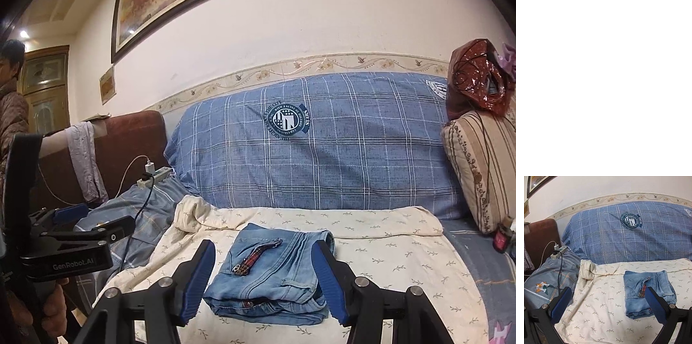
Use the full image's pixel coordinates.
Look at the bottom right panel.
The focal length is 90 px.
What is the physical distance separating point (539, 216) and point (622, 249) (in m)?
1.252

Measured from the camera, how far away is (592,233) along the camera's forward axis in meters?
0.629

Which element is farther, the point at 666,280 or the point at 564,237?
the point at 564,237

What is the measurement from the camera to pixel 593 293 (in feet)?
1.403

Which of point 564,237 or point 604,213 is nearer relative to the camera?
point 604,213

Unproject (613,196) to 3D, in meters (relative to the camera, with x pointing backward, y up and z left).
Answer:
(-0.720, 0.635, -0.056)

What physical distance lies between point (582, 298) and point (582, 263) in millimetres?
226

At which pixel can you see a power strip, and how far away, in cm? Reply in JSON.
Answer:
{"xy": [558, 255], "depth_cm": 59.3}

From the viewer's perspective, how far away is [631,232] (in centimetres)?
57.8

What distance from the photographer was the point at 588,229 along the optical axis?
633 mm

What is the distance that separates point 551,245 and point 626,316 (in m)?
0.716

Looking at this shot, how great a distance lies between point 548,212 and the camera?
0.854 m

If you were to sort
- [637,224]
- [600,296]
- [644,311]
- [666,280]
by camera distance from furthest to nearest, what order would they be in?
[637,224] → [600,296] → [666,280] → [644,311]

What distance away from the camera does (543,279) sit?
38.4 cm

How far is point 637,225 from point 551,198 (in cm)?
111.6

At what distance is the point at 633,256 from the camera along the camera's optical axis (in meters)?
0.596

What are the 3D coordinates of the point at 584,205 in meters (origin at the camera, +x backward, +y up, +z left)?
(-0.793, 0.586, 0.253)

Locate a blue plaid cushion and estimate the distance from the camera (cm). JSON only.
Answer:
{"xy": [629, 235], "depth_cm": 58.1}

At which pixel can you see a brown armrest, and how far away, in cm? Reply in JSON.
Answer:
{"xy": [540, 238], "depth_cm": 66.7}

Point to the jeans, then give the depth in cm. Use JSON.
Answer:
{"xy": [634, 290], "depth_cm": 32.0}

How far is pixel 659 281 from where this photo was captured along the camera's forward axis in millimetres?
338
